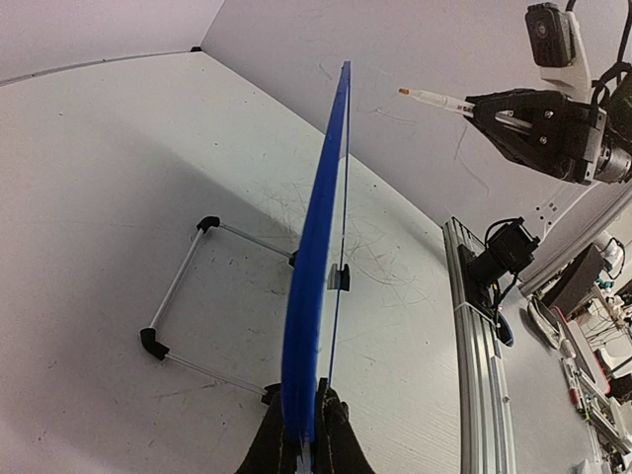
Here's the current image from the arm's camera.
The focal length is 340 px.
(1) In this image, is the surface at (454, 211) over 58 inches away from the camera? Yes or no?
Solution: no
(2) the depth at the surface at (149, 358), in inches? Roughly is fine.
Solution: It's 8 inches away.
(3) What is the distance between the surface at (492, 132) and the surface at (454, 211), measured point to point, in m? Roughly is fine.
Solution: roughly 0.58 meters
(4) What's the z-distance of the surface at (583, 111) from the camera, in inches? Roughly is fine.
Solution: About 7 inches from the camera.
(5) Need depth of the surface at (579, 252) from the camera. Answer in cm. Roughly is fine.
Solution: Somewhere near 64 centimeters.
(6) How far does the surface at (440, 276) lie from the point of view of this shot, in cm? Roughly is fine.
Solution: 56 centimeters from the camera.
